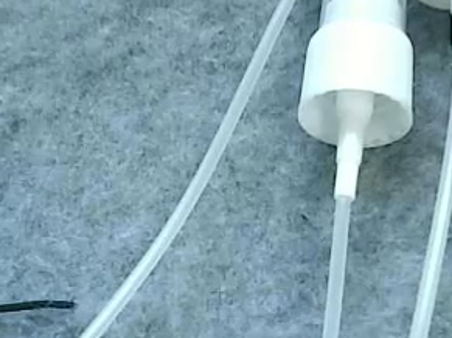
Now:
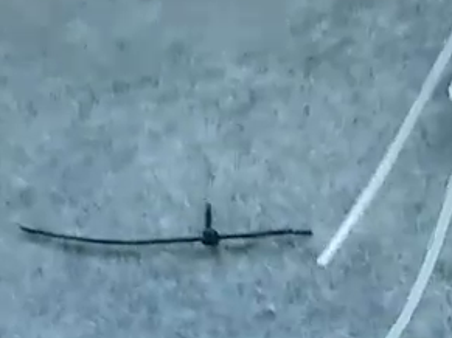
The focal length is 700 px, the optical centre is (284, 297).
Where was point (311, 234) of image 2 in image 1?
[76, 308]
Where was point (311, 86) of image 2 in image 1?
[88, 108]
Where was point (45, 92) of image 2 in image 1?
out of view
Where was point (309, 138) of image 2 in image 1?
[83, 176]
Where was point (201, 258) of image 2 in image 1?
out of view
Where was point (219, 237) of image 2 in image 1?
out of view
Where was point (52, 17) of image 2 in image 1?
out of view
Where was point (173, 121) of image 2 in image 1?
out of view
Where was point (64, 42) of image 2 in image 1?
out of view
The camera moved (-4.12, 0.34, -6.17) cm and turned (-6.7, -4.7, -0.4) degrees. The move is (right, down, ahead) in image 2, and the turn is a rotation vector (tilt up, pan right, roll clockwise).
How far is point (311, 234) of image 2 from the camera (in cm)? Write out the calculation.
In image 1: (76, 308)
Lens distortion: small
Without the rotation = (76, 308) rotated by (6.7, 4.7, 0.4) degrees = (137, 225)
Parallax in x = 137 - 311 = -174 px
Pixels from centre = 137 - 284 = -147 px
Depth = (focal length × move right - pixels from centre × move ahead) / parallax = (700 × (-4.12) - (-147) × (-6.17)) / (-174) = (-2884 - 906.99) / (-174) = -3790.99 / (-174) = 21.8 cm
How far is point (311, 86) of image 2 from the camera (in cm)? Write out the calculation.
In image 1: (88, 108)
Lens distortion: small
Without the rotation = (88, 108) rotated by (6.7, 4.7, 0.4) degrees = (144, 20)
Parallax in x = 144 - 311 = -167 px
Pixels from centre = 144 - 284 = -140 px
Depth = (focal length × move right - pixels from centre × move ahead) / parallax = (700 × (-4.12) - (-140) × (-6.17)) / (-167) = (-2884 - 863.8) / (-167) = -3747.8 / (-167) = 22.4 cm
